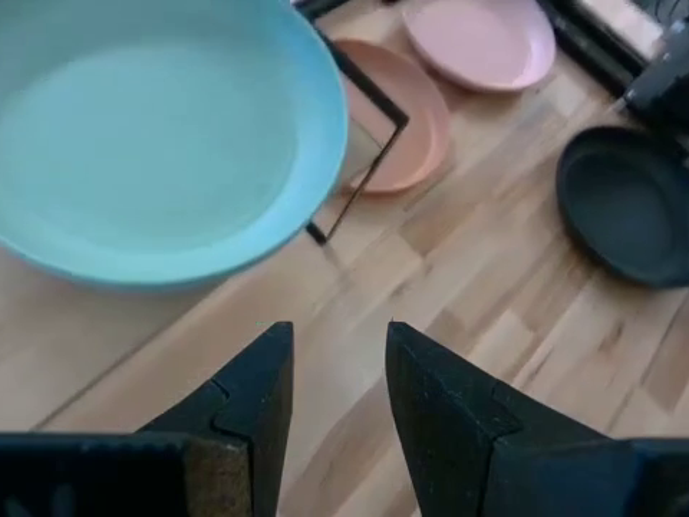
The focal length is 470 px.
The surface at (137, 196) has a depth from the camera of 225 mm.
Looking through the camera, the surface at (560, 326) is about 465 mm away.
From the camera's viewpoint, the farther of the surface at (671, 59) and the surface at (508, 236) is the surface at (671, 59).
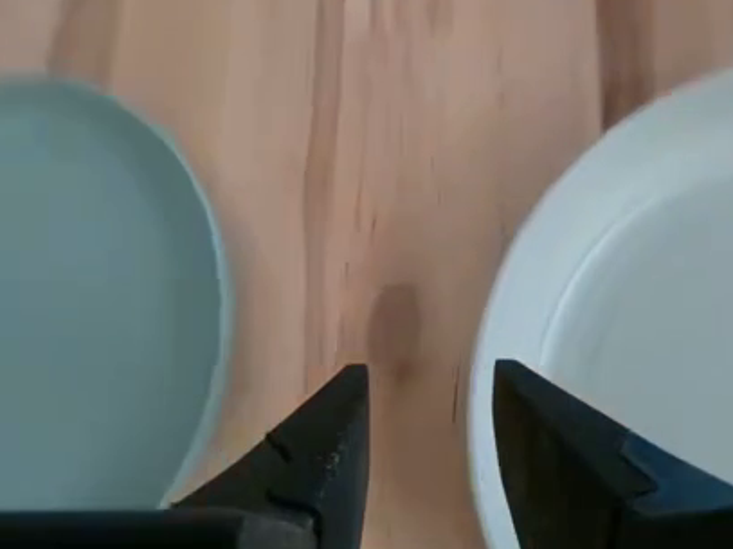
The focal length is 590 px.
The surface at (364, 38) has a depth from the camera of 212 mm.
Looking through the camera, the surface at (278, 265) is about 200 mm away.
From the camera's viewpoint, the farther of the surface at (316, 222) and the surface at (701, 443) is the surface at (316, 222).
